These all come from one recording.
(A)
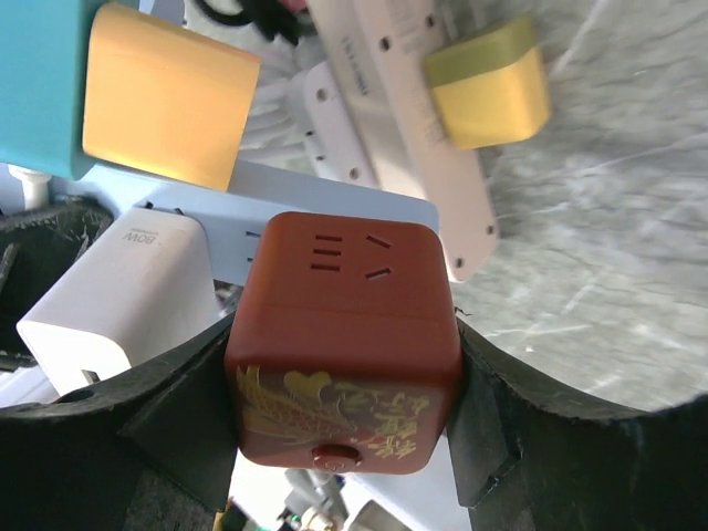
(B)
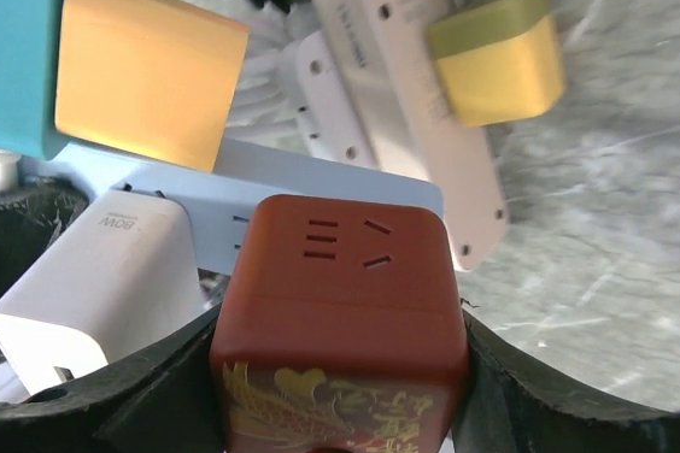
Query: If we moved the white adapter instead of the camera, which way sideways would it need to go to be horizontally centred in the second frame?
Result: Right
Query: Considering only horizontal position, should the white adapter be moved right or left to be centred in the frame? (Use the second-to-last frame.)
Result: Right
